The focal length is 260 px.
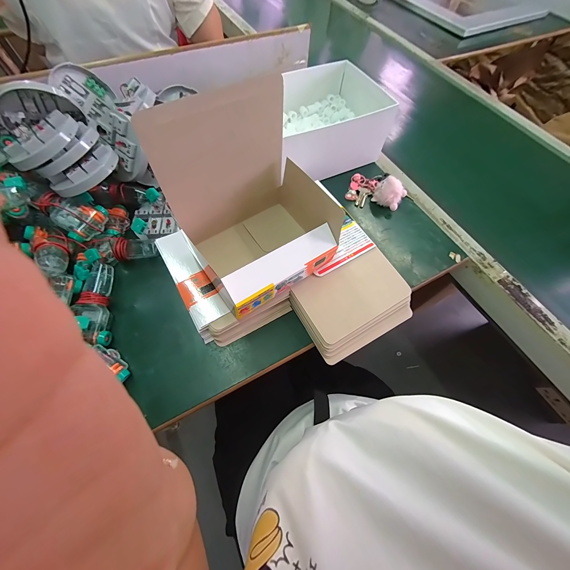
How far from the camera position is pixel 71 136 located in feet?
1.214

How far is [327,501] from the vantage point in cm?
16.6

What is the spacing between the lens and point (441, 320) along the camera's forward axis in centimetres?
133.6

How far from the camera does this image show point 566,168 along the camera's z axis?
640 millimetres

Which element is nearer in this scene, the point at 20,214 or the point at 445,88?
the point at 20,214

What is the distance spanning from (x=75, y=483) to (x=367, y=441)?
20.9cm

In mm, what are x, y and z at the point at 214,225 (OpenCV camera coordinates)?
(-98, -83, 359)

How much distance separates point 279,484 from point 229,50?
2.367 feet

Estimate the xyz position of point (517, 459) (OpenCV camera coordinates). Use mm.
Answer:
(139, 104, 155)

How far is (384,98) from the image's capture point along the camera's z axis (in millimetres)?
504

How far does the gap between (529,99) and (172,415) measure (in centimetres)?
243.2

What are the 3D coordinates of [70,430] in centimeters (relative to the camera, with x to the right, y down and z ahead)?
(-2.8, 1.9, 3.4)

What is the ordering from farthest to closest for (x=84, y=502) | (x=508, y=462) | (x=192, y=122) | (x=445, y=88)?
(x=445, y=88) > (x=192, y=122) > (x=508, y=462) > (x=84, y=502)

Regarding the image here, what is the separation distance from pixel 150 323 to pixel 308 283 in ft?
0.801

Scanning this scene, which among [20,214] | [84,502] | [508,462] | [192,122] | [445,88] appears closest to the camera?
[84,502]

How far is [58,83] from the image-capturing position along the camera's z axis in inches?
16.60

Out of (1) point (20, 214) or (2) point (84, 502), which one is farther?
(1) point (20, 214)

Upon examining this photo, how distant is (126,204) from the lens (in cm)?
45.9

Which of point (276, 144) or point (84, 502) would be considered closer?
point (84, 502)

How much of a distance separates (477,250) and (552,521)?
445 millimetres

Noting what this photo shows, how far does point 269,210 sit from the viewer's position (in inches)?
17.37

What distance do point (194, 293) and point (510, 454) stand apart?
354mm

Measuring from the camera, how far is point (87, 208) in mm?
402
